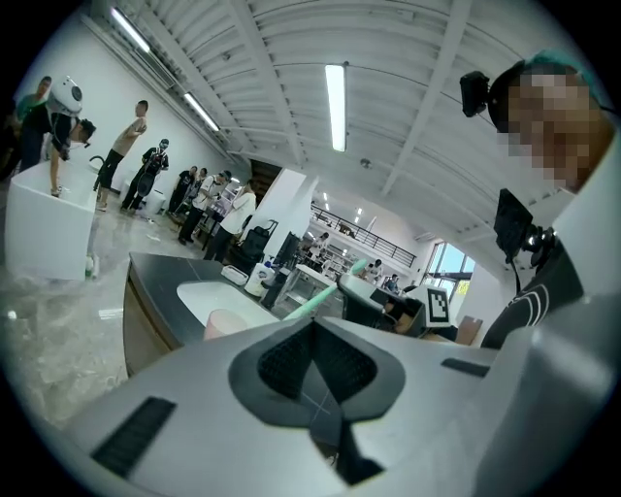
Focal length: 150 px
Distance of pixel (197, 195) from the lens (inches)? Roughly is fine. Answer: 89 inches
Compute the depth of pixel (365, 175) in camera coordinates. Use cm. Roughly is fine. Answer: 255 centimetres
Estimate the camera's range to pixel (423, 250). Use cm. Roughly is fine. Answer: 450 centimetres
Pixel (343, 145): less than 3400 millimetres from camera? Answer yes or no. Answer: yes
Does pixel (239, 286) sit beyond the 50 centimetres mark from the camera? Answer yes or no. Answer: yes
